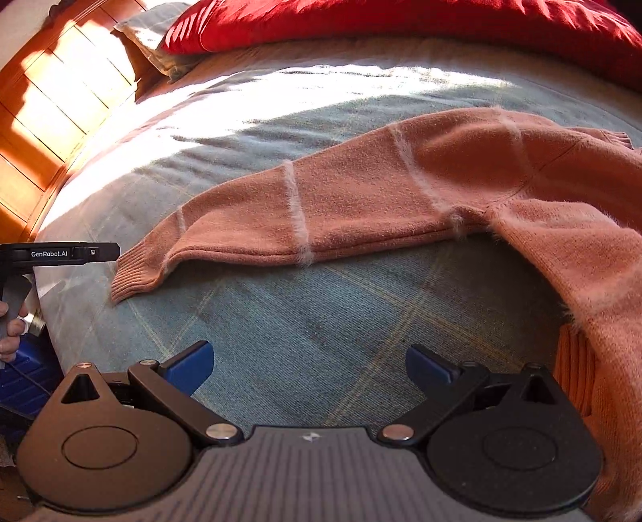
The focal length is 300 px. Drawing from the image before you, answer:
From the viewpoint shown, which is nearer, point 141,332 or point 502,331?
point 502,331

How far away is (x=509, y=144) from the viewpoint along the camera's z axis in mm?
187

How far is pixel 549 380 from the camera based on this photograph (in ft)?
0.221

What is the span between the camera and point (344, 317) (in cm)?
20.5

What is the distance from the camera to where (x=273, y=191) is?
0.280 metres

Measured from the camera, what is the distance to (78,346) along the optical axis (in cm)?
30.5

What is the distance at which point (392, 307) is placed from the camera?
7.73 inches

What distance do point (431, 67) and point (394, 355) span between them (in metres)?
0.381

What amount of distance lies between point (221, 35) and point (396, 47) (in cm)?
49.4

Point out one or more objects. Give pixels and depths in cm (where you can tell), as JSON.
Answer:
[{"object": "salmon-pink sweater", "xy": [461, 188], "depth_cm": 21.0}, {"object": "wooden headboard", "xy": [43, 120]}]

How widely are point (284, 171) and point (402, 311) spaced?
18.3 centimetres

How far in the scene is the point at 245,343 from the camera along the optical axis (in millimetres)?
225

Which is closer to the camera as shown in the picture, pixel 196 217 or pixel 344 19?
pixel 196 217

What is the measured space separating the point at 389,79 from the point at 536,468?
427 millimetres

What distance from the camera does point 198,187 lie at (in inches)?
13.49

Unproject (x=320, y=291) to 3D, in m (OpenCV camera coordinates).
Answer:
(0.004, 0.011, 0.222)

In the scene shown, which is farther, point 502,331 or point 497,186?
point 497,186

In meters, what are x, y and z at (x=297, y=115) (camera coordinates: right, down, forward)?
(-0.022, -0.210, 0.349)
